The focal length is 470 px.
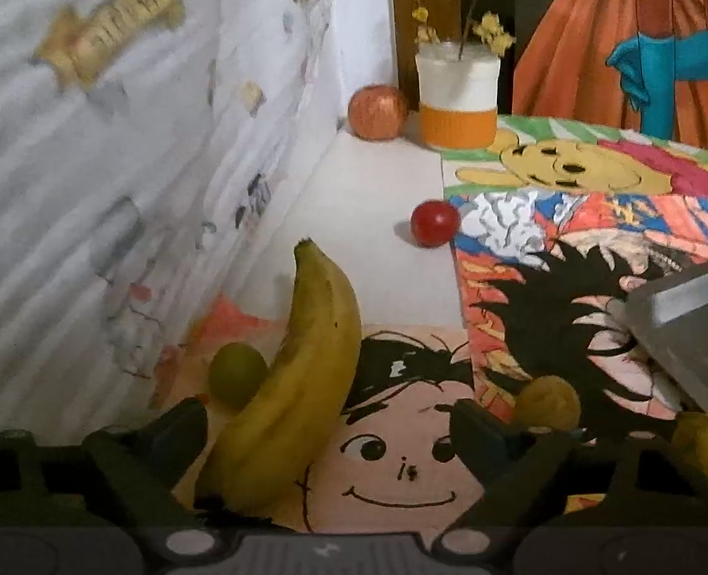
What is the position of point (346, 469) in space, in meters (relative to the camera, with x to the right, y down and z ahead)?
(-0.002, 0.069, 0.170)

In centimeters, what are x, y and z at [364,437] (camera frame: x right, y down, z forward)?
(0.5, 6.0, 18.3)

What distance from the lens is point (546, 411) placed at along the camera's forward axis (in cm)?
16.2

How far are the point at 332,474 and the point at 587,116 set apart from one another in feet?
2.454

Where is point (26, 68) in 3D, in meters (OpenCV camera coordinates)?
(-0.069, -0.047, 0.074)

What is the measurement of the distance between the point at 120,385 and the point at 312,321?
88 mm

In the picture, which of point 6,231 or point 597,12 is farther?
point 597,12

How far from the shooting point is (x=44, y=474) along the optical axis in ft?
0.236

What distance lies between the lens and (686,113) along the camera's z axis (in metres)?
0.627

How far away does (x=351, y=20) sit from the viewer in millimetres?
477

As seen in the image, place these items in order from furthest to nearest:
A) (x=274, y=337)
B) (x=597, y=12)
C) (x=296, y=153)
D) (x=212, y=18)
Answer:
(x=597, y=12) → (x=296, y=153) → (x=274, y=337) → (x=212, y=18)

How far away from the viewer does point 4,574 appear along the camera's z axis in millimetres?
41

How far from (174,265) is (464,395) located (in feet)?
0.430

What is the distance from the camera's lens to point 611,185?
37.7 cm

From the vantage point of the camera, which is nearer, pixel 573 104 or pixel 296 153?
pixel 296 153

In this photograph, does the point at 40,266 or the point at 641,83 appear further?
the point at 641,83

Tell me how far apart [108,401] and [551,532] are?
0.389ft

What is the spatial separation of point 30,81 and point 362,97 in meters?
0.418

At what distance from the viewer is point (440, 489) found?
160 mm

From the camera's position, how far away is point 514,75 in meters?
0.676

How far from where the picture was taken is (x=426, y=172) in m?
0.410

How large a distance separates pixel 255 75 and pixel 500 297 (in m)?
0.179

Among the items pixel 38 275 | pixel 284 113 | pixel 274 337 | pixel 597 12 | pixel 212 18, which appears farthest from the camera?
pixel 597 12
